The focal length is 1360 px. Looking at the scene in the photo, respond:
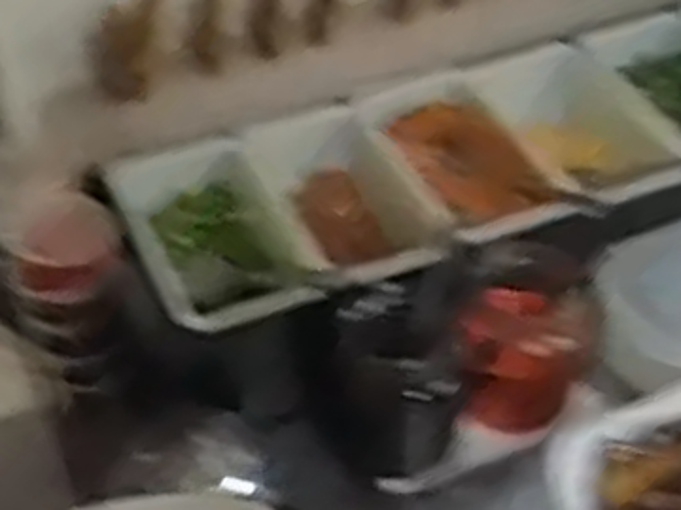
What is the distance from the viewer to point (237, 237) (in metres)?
0.757

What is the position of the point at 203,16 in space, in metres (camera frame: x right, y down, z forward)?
(-0.069, -0.120, 0.683)

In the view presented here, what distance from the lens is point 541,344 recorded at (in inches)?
26.69

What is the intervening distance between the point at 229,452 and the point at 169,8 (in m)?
0.222

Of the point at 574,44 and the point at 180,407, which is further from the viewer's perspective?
the point at 574,44

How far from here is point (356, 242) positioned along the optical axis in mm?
781

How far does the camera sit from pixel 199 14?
682 mm

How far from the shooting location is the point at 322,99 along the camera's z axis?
30.68 inches

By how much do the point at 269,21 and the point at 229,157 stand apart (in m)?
0.082

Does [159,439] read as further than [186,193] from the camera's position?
No

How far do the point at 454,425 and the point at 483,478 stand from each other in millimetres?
31

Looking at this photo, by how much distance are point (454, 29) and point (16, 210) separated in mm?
277

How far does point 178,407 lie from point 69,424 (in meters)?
0.065

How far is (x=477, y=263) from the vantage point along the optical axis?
2.305 ft

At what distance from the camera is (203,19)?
0.686 meters

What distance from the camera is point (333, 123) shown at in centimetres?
78.9

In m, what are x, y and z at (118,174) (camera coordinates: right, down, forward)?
(-0.123, -0.044, 0.752)

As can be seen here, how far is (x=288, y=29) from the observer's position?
0.737 metres

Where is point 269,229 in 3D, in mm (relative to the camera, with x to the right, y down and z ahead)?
(-38, -14, 723)

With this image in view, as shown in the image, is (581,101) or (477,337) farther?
(581,101)

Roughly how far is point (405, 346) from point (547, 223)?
0.343ft
